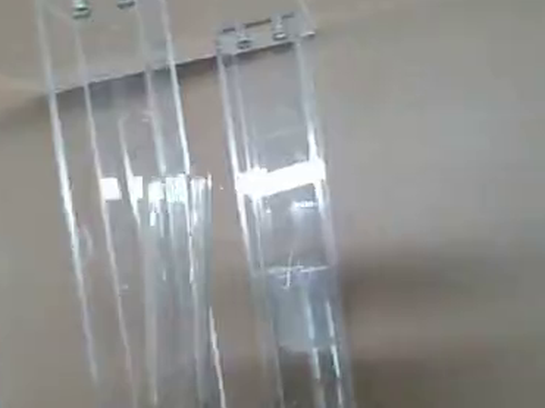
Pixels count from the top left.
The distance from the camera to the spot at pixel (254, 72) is 32.0 cm.
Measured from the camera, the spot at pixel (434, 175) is 30.6 cm away.
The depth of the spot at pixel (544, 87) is 30.1 cm.
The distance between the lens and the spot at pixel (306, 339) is 31.2 cm.
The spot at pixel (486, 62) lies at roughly 30.5 cm from the camera.
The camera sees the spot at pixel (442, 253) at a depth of 30.4 cm.
